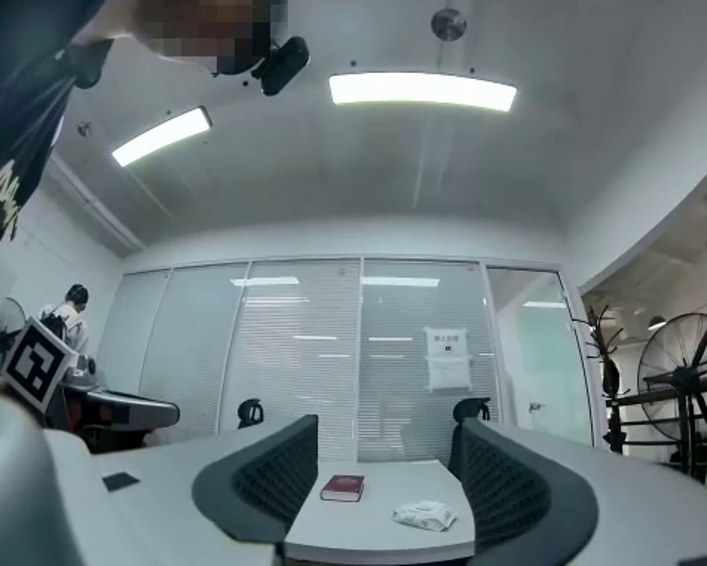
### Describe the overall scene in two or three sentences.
The view shows an indoor workspace with a white table, where a dark red book and a white soft pack lie between two dark gripper fingers. Behind the table is a glass partition with blinds and a door, and bright light panels hang from the ceiling. One person leans in at the upper left, another stands farther back on the left, and a large fan is on the right.

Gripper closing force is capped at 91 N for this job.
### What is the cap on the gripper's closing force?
91 N

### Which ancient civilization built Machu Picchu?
The Inca

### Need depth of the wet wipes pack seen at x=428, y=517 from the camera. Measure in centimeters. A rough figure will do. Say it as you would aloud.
forty-four centimetres

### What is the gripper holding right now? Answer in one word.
Nothing

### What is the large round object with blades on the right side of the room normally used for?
It is a fan, used to move air and keep people cool.

